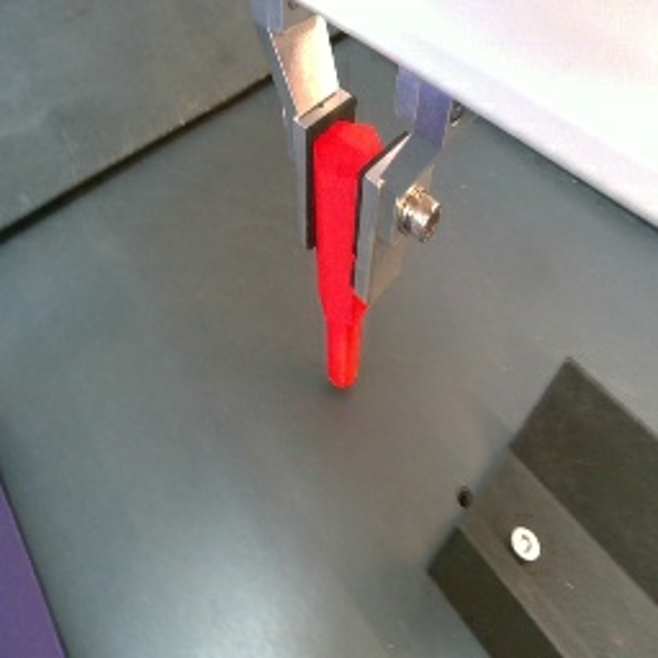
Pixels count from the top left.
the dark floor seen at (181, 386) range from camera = 21 cm
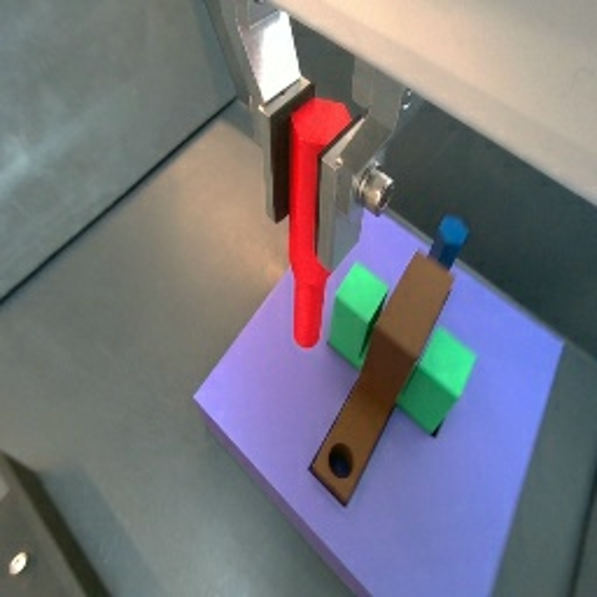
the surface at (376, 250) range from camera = 36 cm
